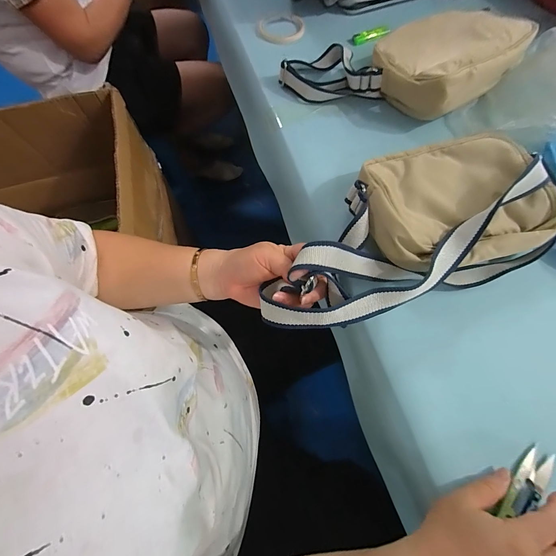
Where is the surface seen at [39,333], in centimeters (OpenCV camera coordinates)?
(-15.5, 3.6, 19.2)

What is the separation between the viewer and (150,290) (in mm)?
353

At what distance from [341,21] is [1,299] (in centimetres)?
78.4

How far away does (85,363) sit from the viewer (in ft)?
0.675

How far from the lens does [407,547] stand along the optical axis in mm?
270

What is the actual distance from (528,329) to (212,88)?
0.982m

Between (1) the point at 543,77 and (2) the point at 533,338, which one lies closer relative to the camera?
(2) the point at 533,338

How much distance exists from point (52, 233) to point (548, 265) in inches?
22.96

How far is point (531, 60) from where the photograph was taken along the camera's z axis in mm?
467

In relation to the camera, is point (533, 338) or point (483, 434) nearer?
point (483, 434)

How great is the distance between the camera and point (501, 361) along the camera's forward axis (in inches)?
13.87

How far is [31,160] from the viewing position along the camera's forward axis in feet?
2.265

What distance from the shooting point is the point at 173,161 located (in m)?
1.024

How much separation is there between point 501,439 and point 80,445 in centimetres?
39.4

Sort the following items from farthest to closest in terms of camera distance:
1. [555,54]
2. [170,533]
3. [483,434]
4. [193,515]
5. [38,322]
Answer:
[555,54] > [483,434] > [193,515] > [170,533] > [38,322]

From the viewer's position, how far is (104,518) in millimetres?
197

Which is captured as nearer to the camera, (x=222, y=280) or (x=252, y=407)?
(x=222, y=280)

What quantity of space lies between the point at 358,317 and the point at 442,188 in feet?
0.717

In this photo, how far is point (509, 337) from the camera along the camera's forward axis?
1.189ft

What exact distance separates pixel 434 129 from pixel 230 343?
0.495m

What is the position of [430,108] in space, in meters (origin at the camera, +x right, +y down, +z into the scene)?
(0.234, -0.260, 0.442)

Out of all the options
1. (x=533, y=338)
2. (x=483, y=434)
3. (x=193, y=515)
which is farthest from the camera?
(x=533, y=338)

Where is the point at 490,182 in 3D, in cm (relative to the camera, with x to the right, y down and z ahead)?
(27.5, -12.4, 37.4)
